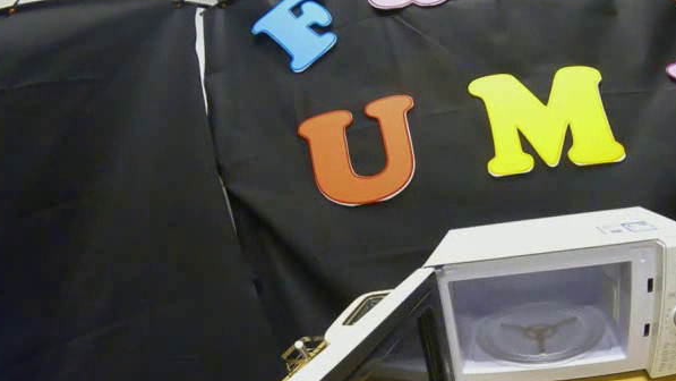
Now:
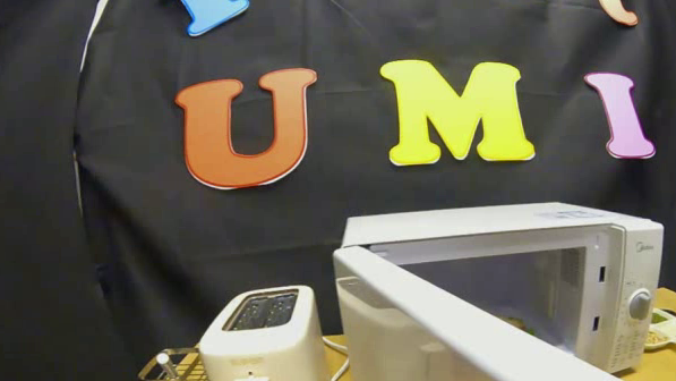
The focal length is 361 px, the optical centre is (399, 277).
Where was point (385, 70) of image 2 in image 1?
[473, 88]
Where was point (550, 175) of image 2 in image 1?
[642, 175]
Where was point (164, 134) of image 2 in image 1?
[294, 161]
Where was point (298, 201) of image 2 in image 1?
[416, 211]
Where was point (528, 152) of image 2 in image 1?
[618, 153]
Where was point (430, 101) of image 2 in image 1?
[518, 113]
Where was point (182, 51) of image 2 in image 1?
[293, 87]
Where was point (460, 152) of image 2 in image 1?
[552, 159]
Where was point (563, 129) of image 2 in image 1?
[651, 127]
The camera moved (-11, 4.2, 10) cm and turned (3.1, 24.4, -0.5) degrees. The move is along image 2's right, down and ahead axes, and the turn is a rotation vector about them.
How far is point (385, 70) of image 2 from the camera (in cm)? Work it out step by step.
Same point in image 1: (473, 88)
Lens distortion: too large to triangulate
Estimated depth: about 64.0 cm
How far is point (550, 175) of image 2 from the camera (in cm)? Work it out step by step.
Same point in image 1: (642, 175)
Lens distortion: too large to triangulate
Estimated depth: about 74.3 cm
